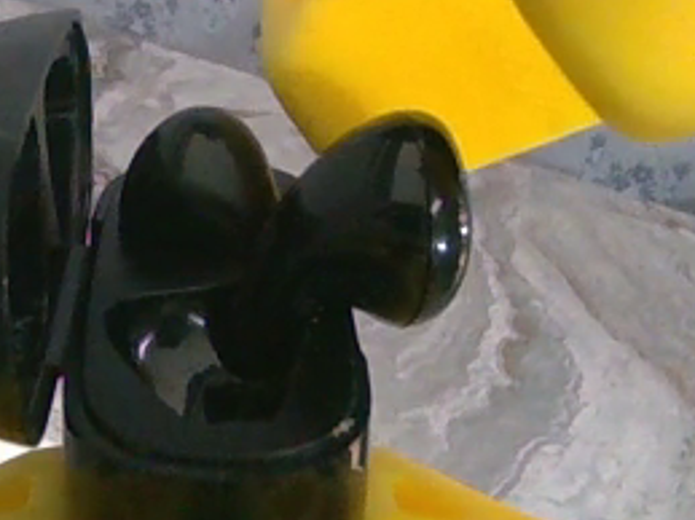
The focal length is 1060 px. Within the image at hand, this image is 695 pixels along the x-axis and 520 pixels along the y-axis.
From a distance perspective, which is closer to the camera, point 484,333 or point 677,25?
point 677,25

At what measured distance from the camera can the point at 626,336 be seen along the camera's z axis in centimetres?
52.4

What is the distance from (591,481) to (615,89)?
1.295ft

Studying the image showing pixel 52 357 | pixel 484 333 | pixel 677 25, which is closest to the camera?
pixel 677 25

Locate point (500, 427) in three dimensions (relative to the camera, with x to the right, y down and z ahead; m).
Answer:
(0.058, 0.065, 0.445)

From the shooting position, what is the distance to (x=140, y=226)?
0.273 feet

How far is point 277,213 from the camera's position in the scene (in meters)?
0.080

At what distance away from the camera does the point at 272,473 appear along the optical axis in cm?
6.9

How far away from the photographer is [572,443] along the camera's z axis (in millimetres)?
451

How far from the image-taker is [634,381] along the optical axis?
49.6 cm

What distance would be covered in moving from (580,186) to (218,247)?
57.1cm

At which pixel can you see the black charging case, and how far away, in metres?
(218, 515), 0.070 metres

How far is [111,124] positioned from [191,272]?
0.474 meters

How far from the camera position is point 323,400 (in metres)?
0.073

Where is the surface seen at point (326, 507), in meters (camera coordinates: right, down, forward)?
(-0.002, 0.016, 0.073)

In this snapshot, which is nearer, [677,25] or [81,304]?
[677,25]

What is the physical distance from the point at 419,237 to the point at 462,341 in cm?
42.0

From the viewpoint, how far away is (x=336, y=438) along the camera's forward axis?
7.1cm
